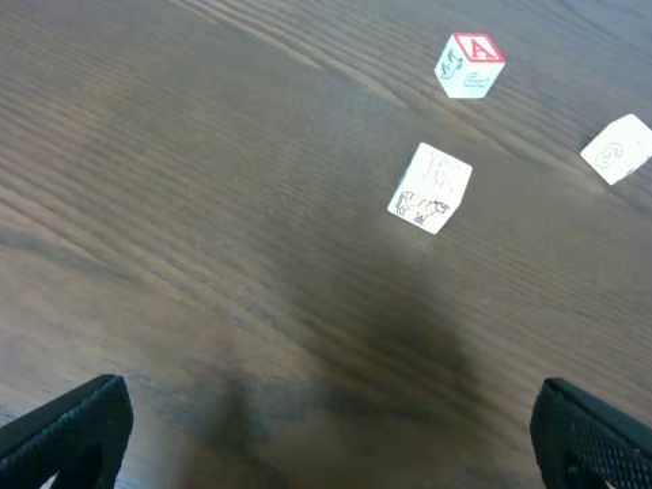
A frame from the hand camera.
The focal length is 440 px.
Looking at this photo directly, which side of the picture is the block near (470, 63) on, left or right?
Right
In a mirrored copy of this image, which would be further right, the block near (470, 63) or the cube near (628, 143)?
The block
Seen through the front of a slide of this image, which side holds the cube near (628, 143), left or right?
Right
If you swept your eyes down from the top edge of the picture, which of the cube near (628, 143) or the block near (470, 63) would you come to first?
The block
